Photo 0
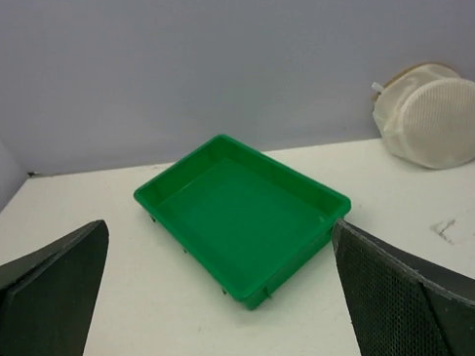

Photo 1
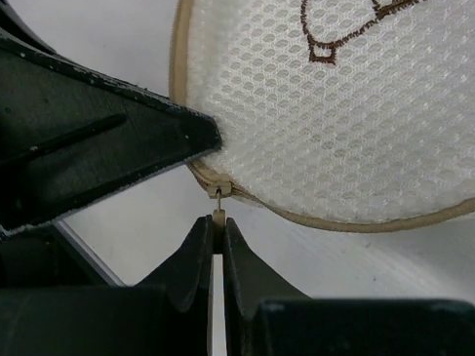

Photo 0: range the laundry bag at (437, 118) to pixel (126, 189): 668 millimetres.
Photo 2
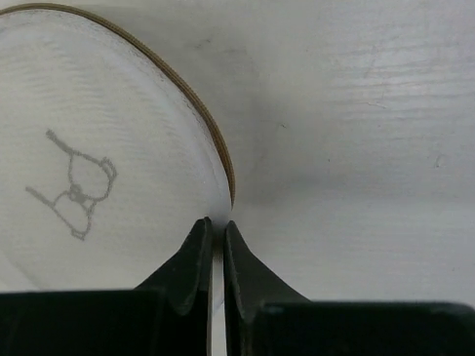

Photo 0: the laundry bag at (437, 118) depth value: 676 millimetres.
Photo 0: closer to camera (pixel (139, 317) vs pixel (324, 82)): Pixel (139, 317).
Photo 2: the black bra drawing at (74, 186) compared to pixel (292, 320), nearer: Pixel (292, 320).
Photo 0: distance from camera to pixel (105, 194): 920 millimetres.
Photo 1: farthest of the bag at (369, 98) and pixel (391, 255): Pixel (391, 255).
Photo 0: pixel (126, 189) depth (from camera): 910 millimetres.
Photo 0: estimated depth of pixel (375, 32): 712 millimetres.
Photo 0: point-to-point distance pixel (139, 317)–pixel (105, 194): 385 millimetres.
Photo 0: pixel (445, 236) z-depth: 604 millimetres.
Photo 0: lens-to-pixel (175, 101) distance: 877 millimetres.
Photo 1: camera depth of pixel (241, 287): 81 millimetres.
